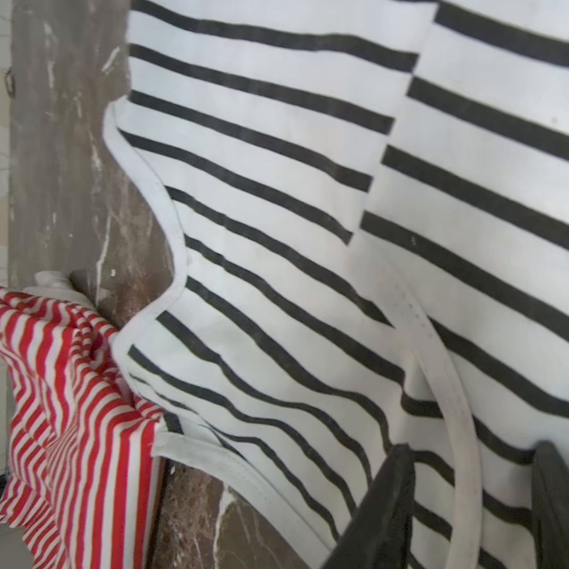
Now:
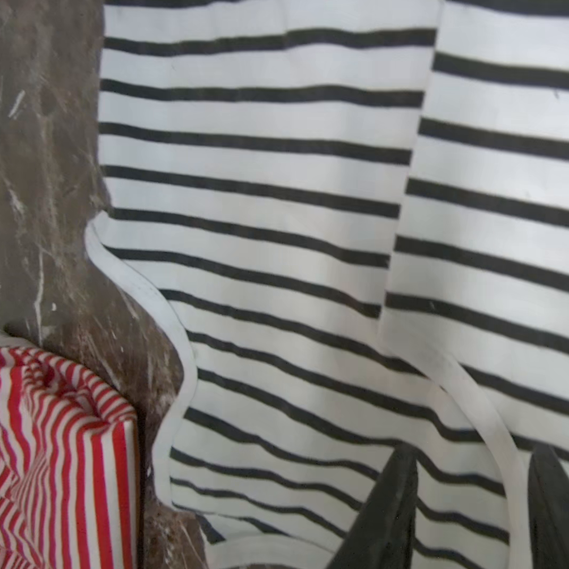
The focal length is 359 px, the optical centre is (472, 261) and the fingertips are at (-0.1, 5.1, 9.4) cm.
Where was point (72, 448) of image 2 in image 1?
[102, 438]
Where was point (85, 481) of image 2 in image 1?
[109, 475]
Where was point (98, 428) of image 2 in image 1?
[129, 422]
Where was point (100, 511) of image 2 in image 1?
[118, 507]
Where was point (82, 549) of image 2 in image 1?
[96, 537]
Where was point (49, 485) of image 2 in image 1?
[75, 466]
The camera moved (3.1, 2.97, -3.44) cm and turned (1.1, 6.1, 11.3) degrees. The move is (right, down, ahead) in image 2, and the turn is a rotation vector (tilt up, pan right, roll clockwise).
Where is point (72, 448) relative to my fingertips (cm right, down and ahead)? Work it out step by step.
Match in image 1: (102, 438)
Lens distortion: small
Without the rotation = (102, 438) rotated by (-1.1, -6.1, -11.3) degrees = (59, 552)
Shift in y = 552 - 448 = 104 px
Pixels from centre = 552 - 261 = 291 px
Depth = (focal length * move down - pixels from centre * move ahead) / shift = (359 * 2.97 - 291 * (-3.44)) / 104 = (1066.23 - (-1001.04)) / 104 = 2067.27 / 104 = 19.9 cm
Right of the camera ≈ -22.3 cm
Down from the camera ≈ 9.8 cm
From the fingertips = (right, down, depth) - fingertips = (-22.3, 9.8, 19.9) - (-0.1, 5.1, 9.4) = (-22.2, 4.7, 10.5) cm
Is that point where the fingertips would close? no
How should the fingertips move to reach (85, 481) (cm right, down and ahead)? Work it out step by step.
Match in image 1: (109, 475)
Lens distortion: small
Without the rotation = (109, 475) rotated by (-1.1, -6.1, -11.3) degrees = (76, 592)
Shift in y = 592 - 481 = 111 px
Pixels from centre = 592 - 261 = 331 px
Depth = (focal length * move down - pixels from centre * move ahead) / shift = (359 * 2.97 - 331 * (-3.44)) / 111 = (1066.23 - (-1138.64)) / 111 = 2204.87 / 111 = 19.9 cm
Right of the camera ≈ -21.6 cm
Down from the camera ≈ 11.5 cm
From the fingertips = (right, down, depth) - fingertips = (-21.6, 11.5, 19.9) - (-0.1, 5.1, 9.4) = (-21.5, 6.4, 10.5) cm
Is that point where the fingertips would close? no
